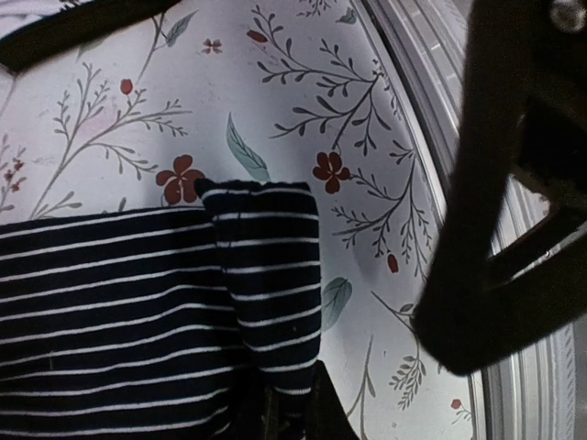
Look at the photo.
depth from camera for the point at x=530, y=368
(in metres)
Roughly 0.16 metres.
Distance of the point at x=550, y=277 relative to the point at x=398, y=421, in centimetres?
Straight line: 11 centimetres.
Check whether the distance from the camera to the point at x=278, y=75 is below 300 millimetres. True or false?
true
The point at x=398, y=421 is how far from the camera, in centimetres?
Roughly 11 centimetres.
